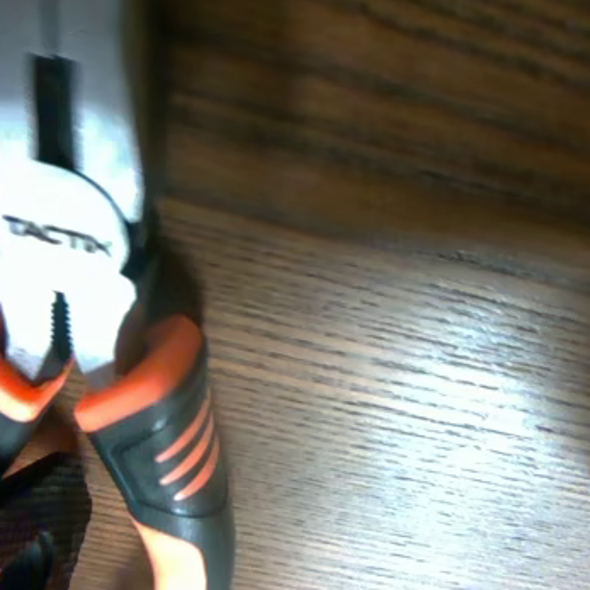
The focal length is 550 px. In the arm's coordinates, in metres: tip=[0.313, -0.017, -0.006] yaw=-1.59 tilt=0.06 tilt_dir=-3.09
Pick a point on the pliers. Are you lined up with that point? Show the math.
Pliers: pixel (72, 306)
Going straight down, the gripper lands at: (351, 461)
Offset right in the picture ≈ -0.035 m
Offset up in the picture ≈ 0.041 m
Picture right, in the arm's axes = (cos(yaw), sin(yaw)) = (cos(-1.59), sin(-1.59)) = (-0.019, -1.000)
Picture up, in the arm's axes = (-sin(yaw), cos(yaw)) = (1.000, -0.019)
Move = offset right × picture right + offset up × picture up = -0.035 × (-0.019, -1.000) + 0.041 × (1.000, -0.019) = (0.042, 0.034) m
New position = tip + move = (0.313, -0.017) + (0.042, 0.034) = (0.355, 0.017) m
Distance to move = √(0.042² + 0.034²) = 0.054 m
Lined up (within 0.02 m)? 0.054 ≥ 0.02, so no
